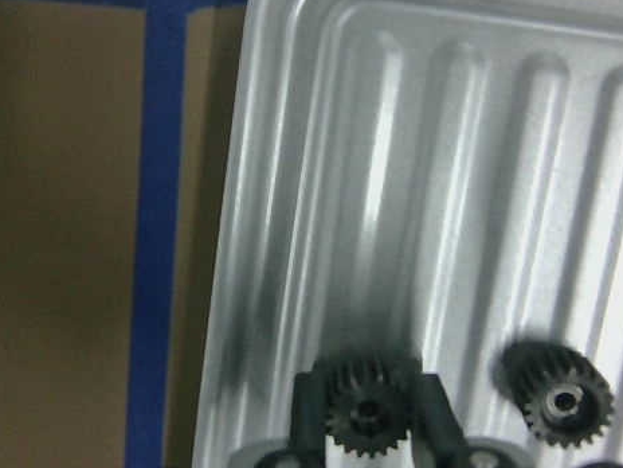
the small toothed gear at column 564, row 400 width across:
0.020 metres
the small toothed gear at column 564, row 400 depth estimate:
0.151 metres
